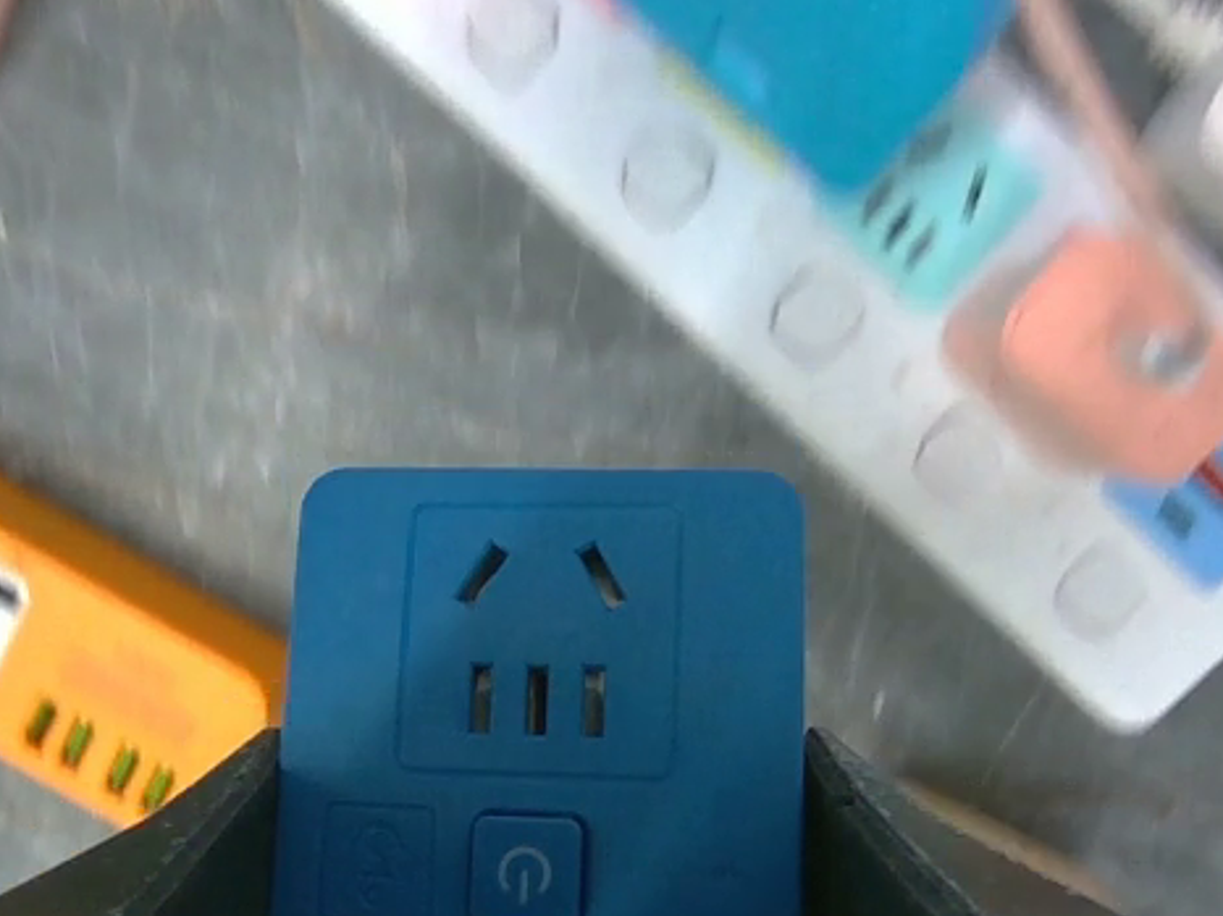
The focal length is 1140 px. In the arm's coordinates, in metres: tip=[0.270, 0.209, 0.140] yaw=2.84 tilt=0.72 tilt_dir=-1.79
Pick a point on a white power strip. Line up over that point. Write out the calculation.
White power strip: at (667, 185)
Where the gripper would land: (546, 750)
Offset right in the picture ≈ 0.017 m
Offset up in the picture ≈ 0.091 m
Picture right, in the arm's axes = (cos(yaw), sin(yaw)) = (cos(2.84), sin(2.84)) = (-0.955, 0.297)
Picture up, in the arm's axes = (-sin(yaw), cos(yaw)) = (-0.297, -0.955)
Move = offset right · picture right + offset up · picture up = 0.017 · (-0.955, 0.297) + 0.091 · (-0.297, -0.955) = (-0.043, -0.082) m
Target = tip + move = (0.270, 0.209) + (-0.043, -0.082) = (0.227, 0.127) m
Length of the move = √((-0.043)² + (-0.082)²) = 0.093 m
Lined up before moving (within 0.02 m)? 0.093 ≥ 0.02, so no
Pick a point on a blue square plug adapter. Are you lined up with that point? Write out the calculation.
Blue square plug adapter: at (544, 652)
Where the gripper would land: (546, 750)
Offset right in the picture ≈ 0.002 m
Offset up in the picture ≈ 0.017 m
Picture right, in the arm's axes = (cos(yaw), sin(yaw)) = (cos(2.84), sin(2.84)) = (-0.955, 0.297)
Picture up, in the arm's axes = (-sin(yaw), cos(yaw)) = (-0.297, -0.955)
Move = offset right · picture right + offset up · picture up = 0.002 · (-0.955, 0.297) + 0.017 · (-0.297, -0.955) = (-0.007, -0.016) m
Target = tip + move = (0.270, 0.209) + (-0.007, -0.016) = (0.263, 0.193) m
Length of the move = √((-0.007)² + (-0.016)²) = 0.017 m
Lined up (within 0.02 m)? 0.017 < 0.02, so yes
